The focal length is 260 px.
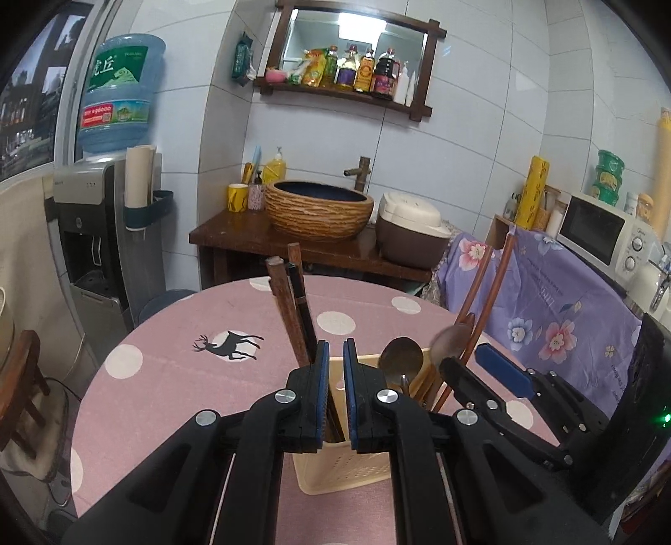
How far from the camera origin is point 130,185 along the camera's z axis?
1.582ft

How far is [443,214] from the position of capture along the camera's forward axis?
3.769ft

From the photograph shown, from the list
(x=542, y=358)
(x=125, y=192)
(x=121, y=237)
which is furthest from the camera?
(x=542, y=358)

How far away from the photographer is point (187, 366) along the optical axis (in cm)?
30.9

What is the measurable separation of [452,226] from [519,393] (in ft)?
3.136

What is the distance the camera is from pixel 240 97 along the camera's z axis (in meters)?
0.779

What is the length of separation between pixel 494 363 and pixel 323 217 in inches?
25.54

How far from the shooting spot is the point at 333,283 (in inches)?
23.41

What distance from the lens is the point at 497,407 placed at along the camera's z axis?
0.338 ft

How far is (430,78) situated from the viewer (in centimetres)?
82.7

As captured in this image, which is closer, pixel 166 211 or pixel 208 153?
pixel 166 211

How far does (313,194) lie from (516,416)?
3.245 feet

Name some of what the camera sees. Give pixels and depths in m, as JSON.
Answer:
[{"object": "dark chopsticks", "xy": [293, 311], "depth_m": 0.133}]

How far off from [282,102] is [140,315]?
3.349ft

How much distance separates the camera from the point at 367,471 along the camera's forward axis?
19.0cm

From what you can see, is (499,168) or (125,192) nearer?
(125,192)

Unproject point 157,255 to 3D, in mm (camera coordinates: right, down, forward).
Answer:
(-659, -94, 781)

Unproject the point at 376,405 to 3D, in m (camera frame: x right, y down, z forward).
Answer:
(0.013, 0.039, 0.074)
